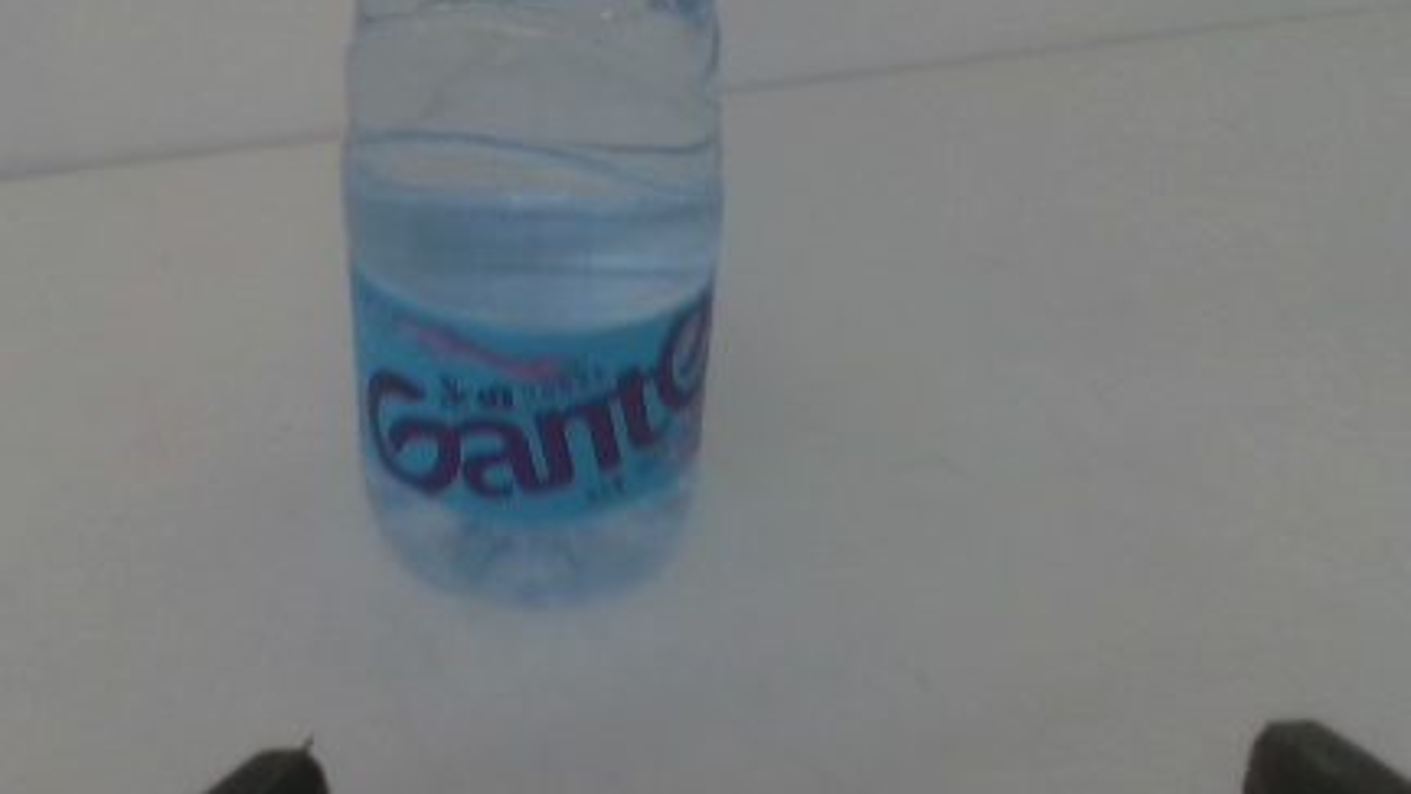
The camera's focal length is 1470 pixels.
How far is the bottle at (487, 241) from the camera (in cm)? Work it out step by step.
Physical span: about 6.3 cm
Endpoints: (347, 241), (720, 241)
Apparent span = 720 - 347 = 373 px
Depth = focal length * physical span / apparent span = 1470 * 6.3 / 373 = 24.8 cm
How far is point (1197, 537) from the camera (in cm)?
31.6
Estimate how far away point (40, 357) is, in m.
0.330
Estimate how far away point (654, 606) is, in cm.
28.3
